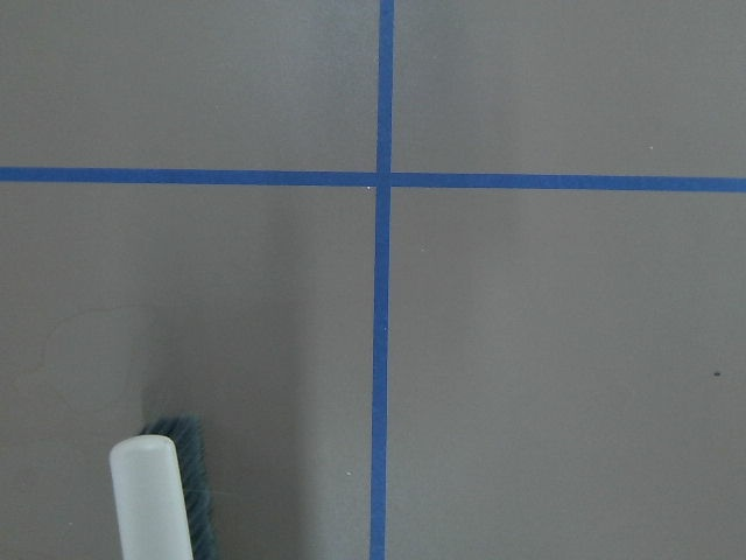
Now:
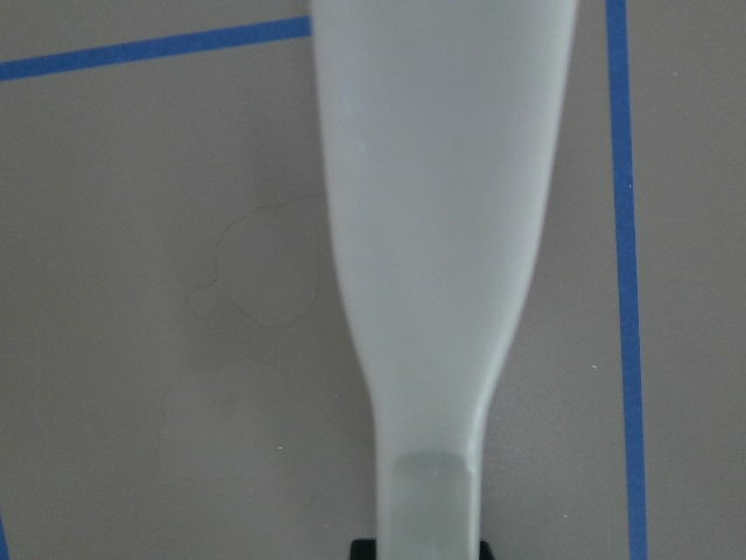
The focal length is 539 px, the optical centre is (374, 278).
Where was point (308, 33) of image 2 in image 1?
[152, 179]
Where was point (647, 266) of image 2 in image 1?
[397, 393]
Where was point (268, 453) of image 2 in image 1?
[59, 529]
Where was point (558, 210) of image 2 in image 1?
[331, 340]
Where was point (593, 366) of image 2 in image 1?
[350, 474]
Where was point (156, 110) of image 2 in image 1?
[18, 220]
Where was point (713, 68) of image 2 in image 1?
[452, 247]
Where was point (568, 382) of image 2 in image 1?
[328, 485]
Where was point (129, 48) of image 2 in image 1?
[6, 169]
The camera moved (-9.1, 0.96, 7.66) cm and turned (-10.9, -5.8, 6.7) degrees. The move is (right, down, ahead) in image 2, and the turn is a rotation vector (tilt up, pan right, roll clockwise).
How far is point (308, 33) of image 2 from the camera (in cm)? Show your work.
Same point in image 1: (152, 179)
Lens distortion: small
With the camera's turn undone = (152, 179) rotated by (10.9, 5.8, -6.7) degrees = (188, 98)
Disparity in x = 188 - 308 = -120 px
Pixels from centre = 188 - 374 = -186 px
Depth = (focal length * move right - pixels from centre * move ahead) / disparity = (539 * (-9.1) - (-186) * 7.66) / (-120) = (-4904.9 - (-1424.76)) / (-120) = -3480.14 / (-120) = 29.0 cm
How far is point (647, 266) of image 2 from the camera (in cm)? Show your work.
Same point in image 1: (397, 393)
Lens distortion: small
With the camera's turn undone = (397, 393) rotated by (10.9, 5.8, -6.7) degrees = (458, 283)
Disparity in x = 458 - 647 = -189 px
Pixels from centre = 458 - 374 = 84 px
Depth = (focal length * move right - pixels from centre * move ahead) / disparity = (539 * (-9.1) - 84 * 7.66) / (-189) = (-4904.9 - 643.44) / (-189) = -5548.34 / (-189) = 29.4 cm
